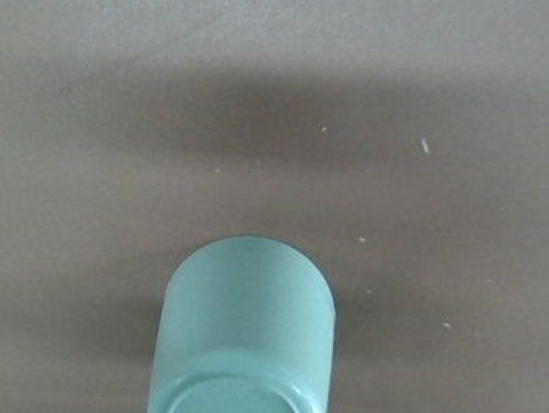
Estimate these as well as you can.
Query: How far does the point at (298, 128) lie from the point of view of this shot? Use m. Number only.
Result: 0.243
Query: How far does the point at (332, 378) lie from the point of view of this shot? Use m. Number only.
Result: 0.274
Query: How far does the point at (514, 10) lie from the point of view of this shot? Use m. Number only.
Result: 0.230
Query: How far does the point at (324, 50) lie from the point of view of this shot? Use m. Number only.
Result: 0.235
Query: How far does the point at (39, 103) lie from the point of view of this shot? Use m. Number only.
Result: 0.242
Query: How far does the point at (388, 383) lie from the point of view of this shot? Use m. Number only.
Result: 0.274
